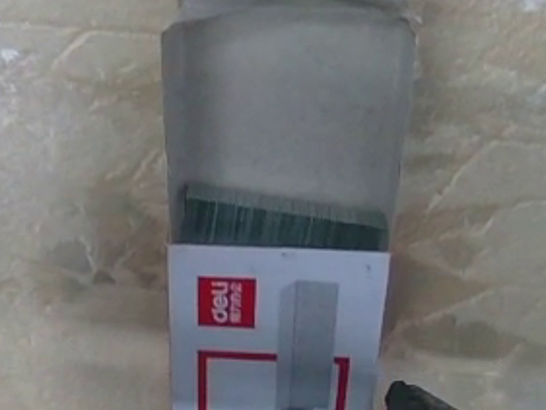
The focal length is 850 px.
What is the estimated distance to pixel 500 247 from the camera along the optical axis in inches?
6.13

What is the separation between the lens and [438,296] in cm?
16.0

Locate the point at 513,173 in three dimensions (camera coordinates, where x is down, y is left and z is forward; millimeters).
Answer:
(-5, -41, 150)

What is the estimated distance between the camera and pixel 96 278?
0.528 ft

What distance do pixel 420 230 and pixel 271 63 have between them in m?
0.041

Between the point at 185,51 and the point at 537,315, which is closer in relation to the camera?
the point at 185,51

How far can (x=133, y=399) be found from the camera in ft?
0.565

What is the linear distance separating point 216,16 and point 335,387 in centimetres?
6.7

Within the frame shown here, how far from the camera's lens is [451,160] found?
0.149 metres

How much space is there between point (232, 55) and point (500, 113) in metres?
0.045

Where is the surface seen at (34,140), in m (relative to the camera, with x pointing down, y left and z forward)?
(-0.011, 0.043, 0.149)

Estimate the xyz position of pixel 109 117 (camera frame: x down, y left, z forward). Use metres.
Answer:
(-0.015, 0.029, 0.147)

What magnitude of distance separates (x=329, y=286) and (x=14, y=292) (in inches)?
2.50

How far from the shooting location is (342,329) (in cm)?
14.6

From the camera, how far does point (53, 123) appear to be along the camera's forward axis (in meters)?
0.148

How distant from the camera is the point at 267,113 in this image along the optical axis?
14.4 centimetres

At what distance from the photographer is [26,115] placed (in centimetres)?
14.8
